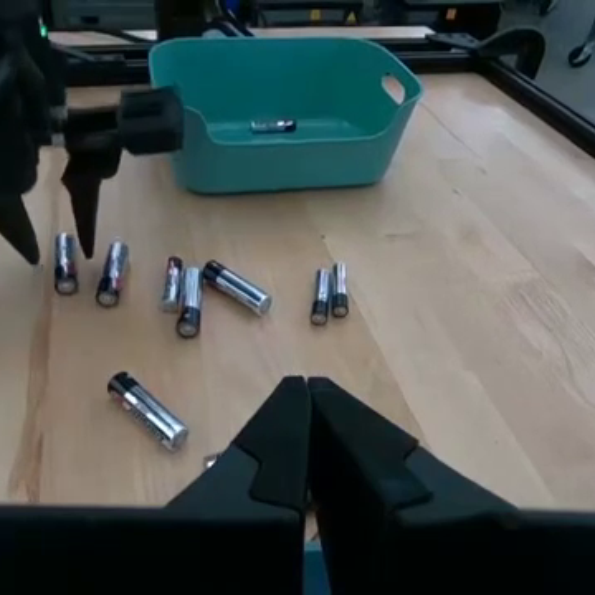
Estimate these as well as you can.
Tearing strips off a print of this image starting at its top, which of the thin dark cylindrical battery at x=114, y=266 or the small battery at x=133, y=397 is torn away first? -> the thin dark cylindrical battery
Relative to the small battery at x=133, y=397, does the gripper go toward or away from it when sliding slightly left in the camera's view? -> toward
